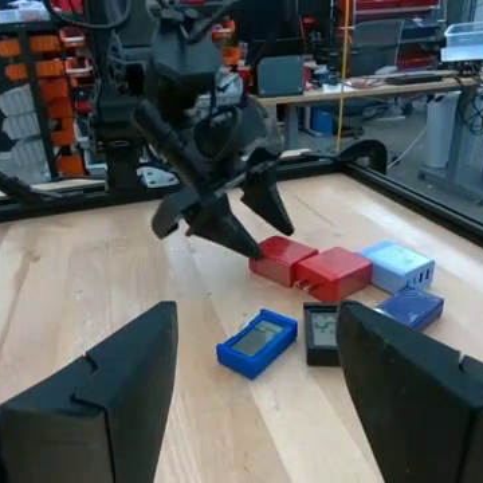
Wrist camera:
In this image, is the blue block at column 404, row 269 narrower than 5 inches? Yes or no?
Yes
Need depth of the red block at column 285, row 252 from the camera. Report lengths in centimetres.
43.3 centimetres
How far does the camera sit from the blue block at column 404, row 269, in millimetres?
383 millimetres
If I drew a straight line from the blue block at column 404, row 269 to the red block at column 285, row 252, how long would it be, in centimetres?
11.0 centimetres
